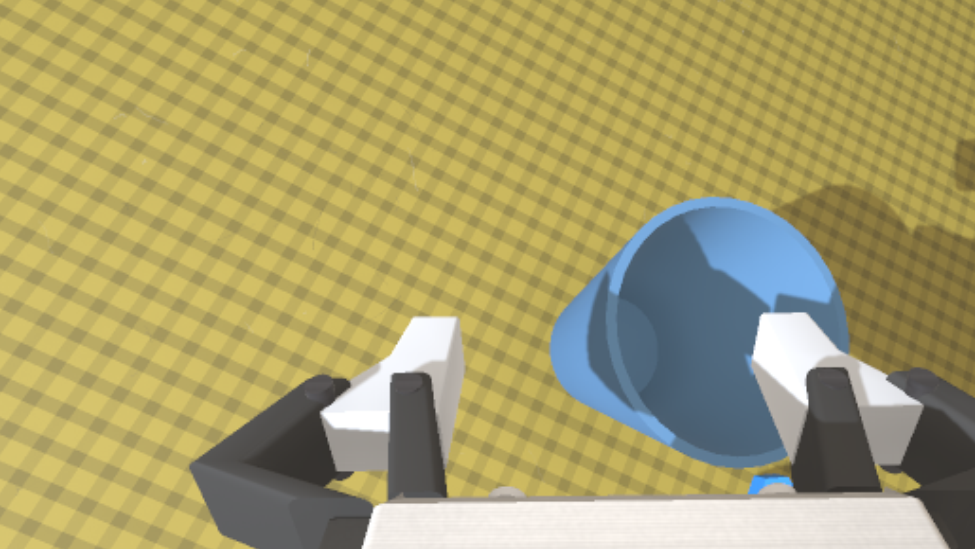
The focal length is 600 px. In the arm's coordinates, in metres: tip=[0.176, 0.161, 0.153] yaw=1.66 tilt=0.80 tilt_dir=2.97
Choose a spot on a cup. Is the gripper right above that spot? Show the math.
Cup: pixel (693, 328)
Going straight down, the gripper lands at: (499, 366)
Error right in the image ≈ 0.075 m
Error up in the image ≈ 0.013 m
Image right, in the arm's axes = (cos(yaw), sin(yaw)) = (cos(1.66), sin(1.66)) = (-0.089, 0.996)
Image up, in the arm's axes = (-sin(yaw), cos(yaw)) = (-0.996, -0.089)
Move = error right * image right + error up * image up = 0.075 * (-0.089, 0.996) + 0.013 * (-0.996, -0.089) = (-0.020, 0.074) m
Target = tip + move = (0.176, 0.161) + (-0.020, 0.074) = (0.156, 0.235) m
Distance to move = sqrt((-0.020)^2 + 0.074^2) = 0.077 m
Lined up (within 0.02 m)? 0.077 >= 0.02, so no
